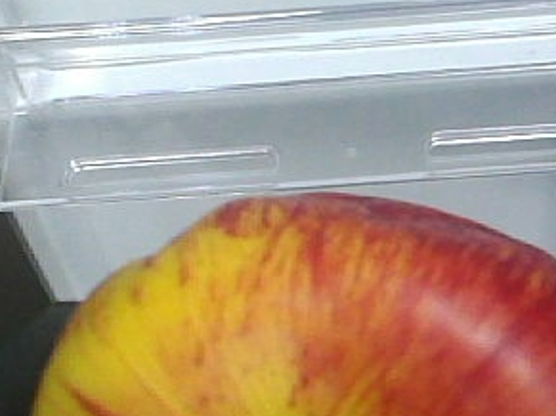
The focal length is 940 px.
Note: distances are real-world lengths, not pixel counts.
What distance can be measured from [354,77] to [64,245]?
0.571 feet

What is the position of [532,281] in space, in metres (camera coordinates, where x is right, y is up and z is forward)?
(0.025, -0.007, 0.094)

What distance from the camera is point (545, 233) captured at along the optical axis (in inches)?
19.98

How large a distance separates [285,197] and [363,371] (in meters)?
0.026

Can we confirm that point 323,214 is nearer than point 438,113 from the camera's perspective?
Yes

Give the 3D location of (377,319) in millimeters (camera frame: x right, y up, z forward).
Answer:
(9, -10, 88)

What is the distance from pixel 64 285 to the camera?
48.3cm

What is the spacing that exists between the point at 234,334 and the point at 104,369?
0.013m

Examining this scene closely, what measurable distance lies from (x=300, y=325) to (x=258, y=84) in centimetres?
30.2

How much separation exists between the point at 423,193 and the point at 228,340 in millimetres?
401

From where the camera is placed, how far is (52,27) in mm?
297

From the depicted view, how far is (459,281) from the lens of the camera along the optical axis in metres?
0.090

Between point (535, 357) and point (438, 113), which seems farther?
point (438, 113)

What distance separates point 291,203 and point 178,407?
2.6 centimetres

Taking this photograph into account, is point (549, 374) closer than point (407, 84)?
Yes

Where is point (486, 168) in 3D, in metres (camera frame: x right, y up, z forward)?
(0.077, 0.014, 0.347)

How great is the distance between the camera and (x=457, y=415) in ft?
0.283

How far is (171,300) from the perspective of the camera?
0.093m

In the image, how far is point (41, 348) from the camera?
106mm

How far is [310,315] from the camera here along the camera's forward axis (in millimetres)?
89

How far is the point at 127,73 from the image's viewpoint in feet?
1.290
